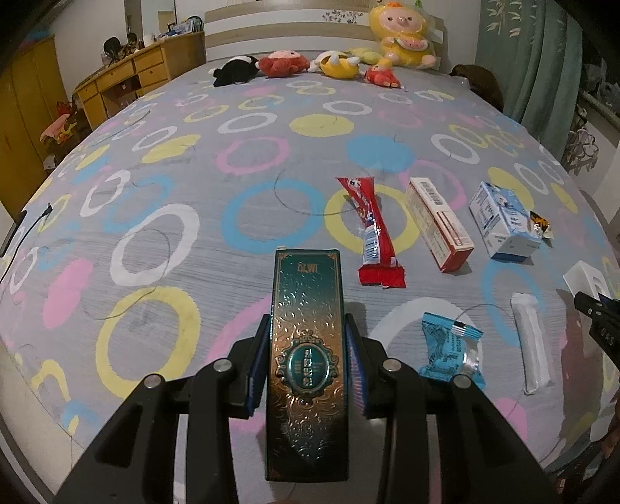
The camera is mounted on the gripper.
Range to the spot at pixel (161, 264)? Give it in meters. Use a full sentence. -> Seen from the camera, the spot at pixel (161, 264) lies at a depth of 0.192 m.
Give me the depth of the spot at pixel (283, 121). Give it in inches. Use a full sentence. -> The depth of the spot at pixel (283, 121) is 14.6 in.
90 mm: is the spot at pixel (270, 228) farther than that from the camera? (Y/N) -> Y
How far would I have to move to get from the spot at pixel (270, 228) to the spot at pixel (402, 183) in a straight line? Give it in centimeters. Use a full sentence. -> The estimated distance from the spot at pixel (402, 183) to the spot at pixel (270, 228) is 16.9 cm.
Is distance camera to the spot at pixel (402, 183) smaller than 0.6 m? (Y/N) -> Y
